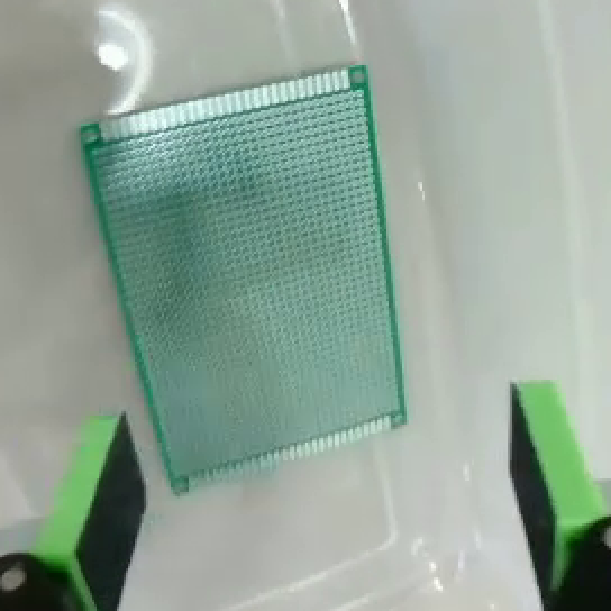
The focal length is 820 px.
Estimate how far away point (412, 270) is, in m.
0.249
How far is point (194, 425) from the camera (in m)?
0.243
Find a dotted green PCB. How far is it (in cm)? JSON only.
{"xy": [239, 201], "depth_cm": 22.7}
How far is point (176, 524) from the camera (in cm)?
25.2
